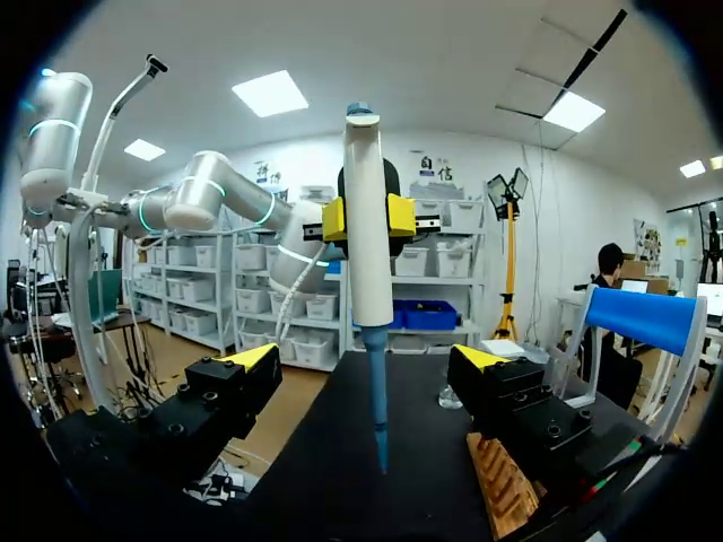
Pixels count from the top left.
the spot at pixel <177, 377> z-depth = 56.7 inches
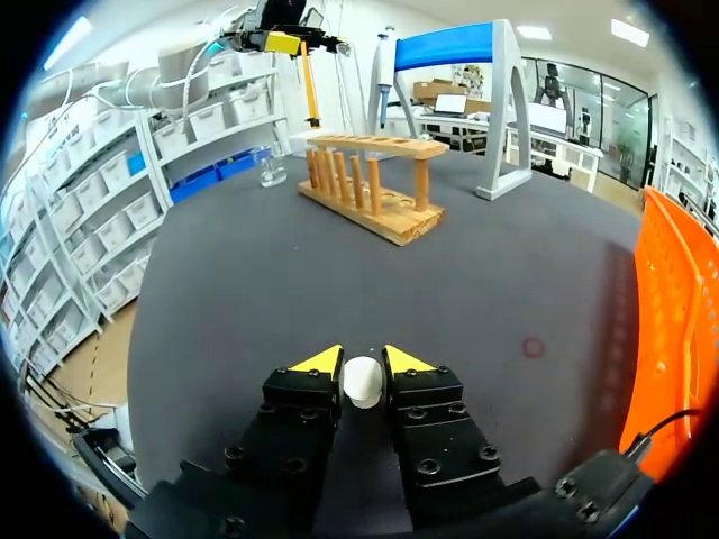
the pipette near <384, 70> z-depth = 12.9 inches
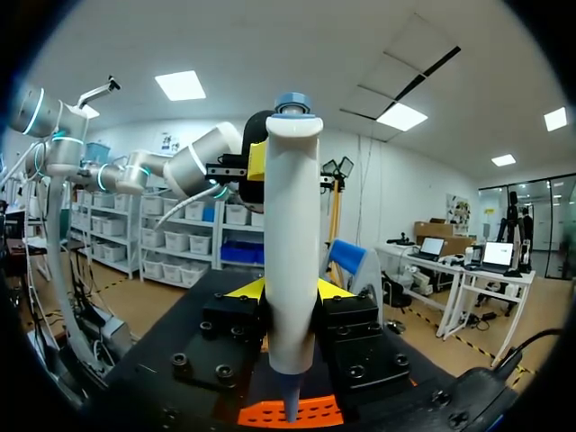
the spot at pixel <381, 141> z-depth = 120.6 inches
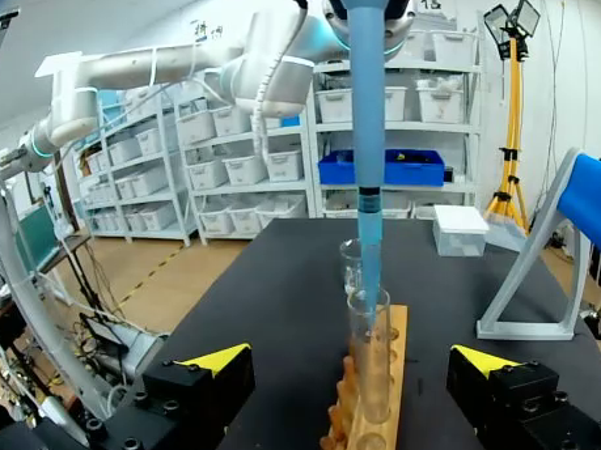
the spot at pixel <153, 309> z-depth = 69.0 inches
